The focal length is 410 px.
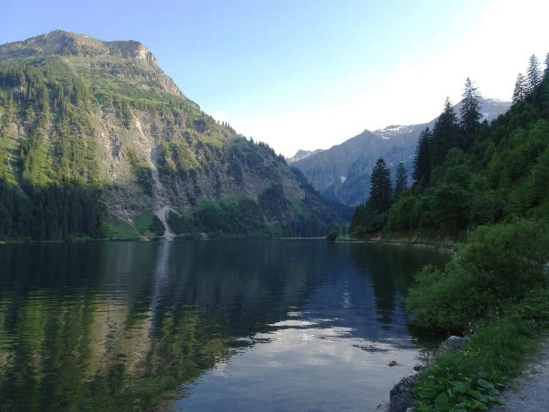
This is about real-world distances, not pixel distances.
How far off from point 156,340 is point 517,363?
928 inches

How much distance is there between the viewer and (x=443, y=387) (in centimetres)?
1418

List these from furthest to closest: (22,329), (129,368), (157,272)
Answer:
(157,272), (22,329), (129,368)

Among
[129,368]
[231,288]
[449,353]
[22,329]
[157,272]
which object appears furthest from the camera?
[157,272]

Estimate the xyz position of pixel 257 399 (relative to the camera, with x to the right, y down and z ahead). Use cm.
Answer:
(-82, 946, 2025)

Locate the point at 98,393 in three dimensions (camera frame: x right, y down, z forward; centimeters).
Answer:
(-884, 938, 2075)

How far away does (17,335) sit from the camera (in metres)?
31.5

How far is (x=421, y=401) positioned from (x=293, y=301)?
34133mm

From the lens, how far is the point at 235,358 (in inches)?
1048

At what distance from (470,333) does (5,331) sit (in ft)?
112

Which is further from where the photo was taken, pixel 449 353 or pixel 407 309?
pixel 407 309

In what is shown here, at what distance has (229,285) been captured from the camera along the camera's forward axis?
60031mm

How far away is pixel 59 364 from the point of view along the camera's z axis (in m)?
25.1

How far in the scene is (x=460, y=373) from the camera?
48.5ft

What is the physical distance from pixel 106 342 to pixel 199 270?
50153mm

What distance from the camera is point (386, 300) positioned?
46219 millimetres

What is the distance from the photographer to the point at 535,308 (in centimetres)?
2433

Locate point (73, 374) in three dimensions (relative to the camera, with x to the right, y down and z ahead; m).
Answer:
(-11.42, 9.55, 23.47)

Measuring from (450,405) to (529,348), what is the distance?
8.12 metres

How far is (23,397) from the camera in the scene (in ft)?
66.3

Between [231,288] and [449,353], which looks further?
[231,288]

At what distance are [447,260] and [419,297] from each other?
4202 cm

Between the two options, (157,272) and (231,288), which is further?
(157,272)
